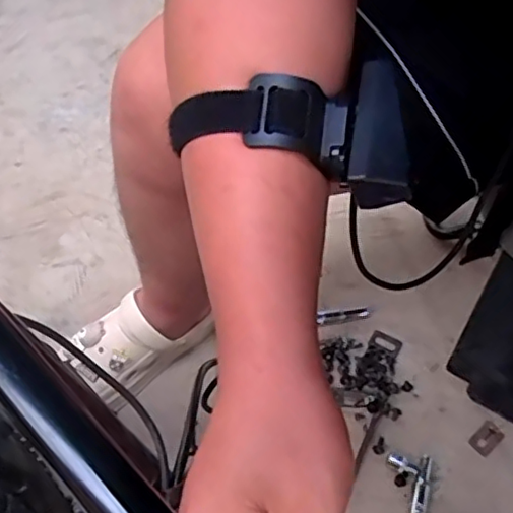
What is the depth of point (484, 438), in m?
0.798
